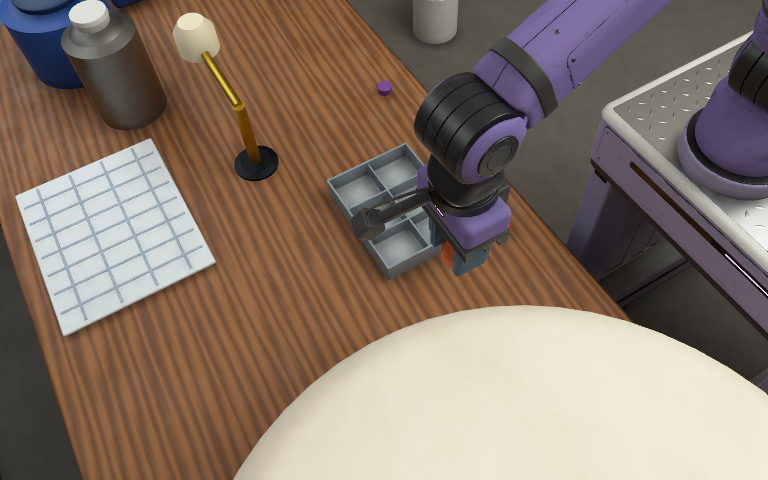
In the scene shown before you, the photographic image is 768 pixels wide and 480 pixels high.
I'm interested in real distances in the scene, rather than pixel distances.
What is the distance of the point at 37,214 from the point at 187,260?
0.373 meters

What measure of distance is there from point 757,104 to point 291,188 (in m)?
0.903

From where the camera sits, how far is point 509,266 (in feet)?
4.416

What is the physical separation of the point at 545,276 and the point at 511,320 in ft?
1.392

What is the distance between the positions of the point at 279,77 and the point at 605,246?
0.907 metres

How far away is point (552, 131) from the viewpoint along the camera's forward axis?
2459 millimetres

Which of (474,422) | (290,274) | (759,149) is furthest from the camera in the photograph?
(290,274)

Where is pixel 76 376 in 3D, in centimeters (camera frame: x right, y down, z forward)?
(-57.6, 25.6, 125.6)

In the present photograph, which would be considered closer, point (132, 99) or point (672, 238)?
point (672, 238)

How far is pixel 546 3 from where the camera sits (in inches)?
21.87

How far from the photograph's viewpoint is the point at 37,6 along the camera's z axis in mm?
1532

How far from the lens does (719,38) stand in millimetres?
2691

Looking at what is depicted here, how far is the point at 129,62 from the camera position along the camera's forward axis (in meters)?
1.459

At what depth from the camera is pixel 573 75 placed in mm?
558

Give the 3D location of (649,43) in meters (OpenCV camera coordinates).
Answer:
(1.067, -0.789, 2.692)

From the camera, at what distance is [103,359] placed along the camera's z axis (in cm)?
127.2

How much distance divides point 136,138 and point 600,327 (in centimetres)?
115.7

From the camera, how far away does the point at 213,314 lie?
1.315 metres

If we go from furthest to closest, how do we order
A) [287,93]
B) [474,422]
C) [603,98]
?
[603,98] → [287,93] → [474,422]

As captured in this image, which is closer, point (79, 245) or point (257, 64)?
point (79, 245)

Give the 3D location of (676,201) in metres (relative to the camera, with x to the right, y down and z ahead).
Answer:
(0.506, -0.067, 1.160)

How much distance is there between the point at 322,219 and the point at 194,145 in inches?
14.95

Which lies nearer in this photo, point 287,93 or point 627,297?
point 287,93
